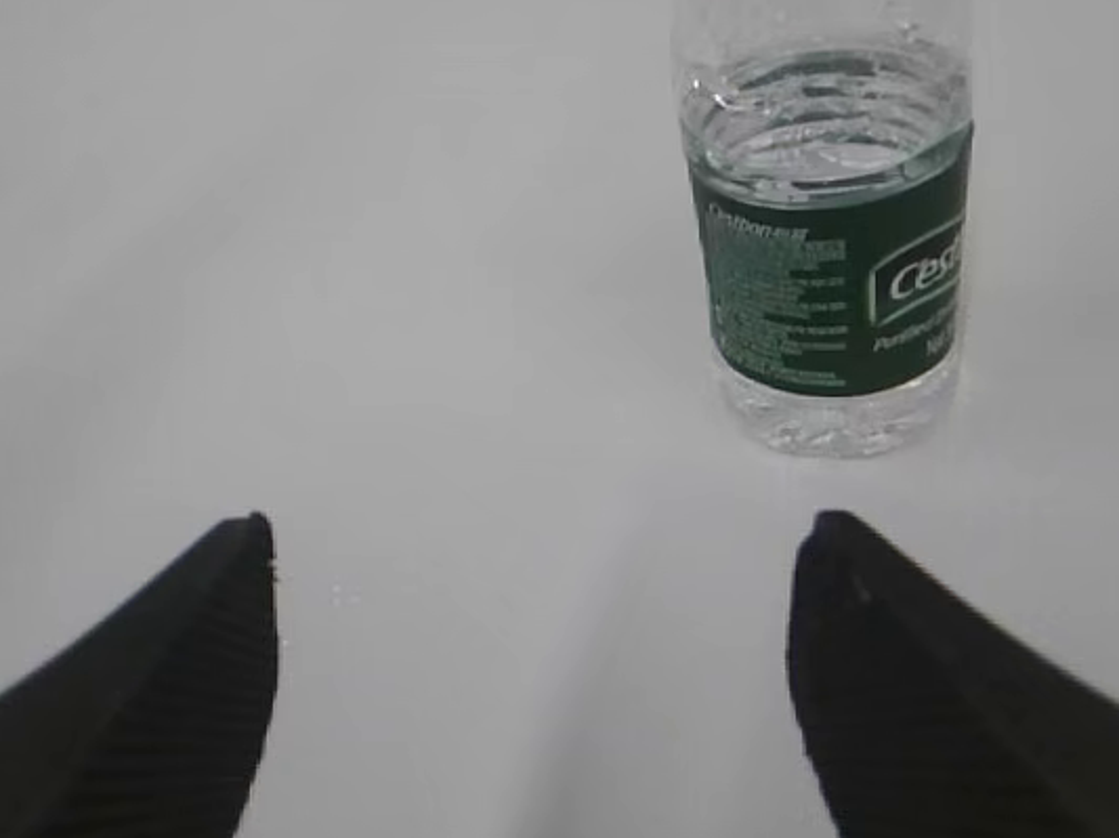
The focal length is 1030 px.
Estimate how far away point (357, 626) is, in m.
0.253
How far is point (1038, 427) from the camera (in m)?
0.252
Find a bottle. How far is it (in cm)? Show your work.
Pixel: (828, 183)
Edges: (687, 162), (968, 162)
Span in pixels = 968 - 687 = 281 px
Real span ≈ 5.7 cm
Distance from the camera = focal length · real span / span in pixels = 1030 · 5.7 / 281 = 20.9 cm
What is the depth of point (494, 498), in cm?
27.4
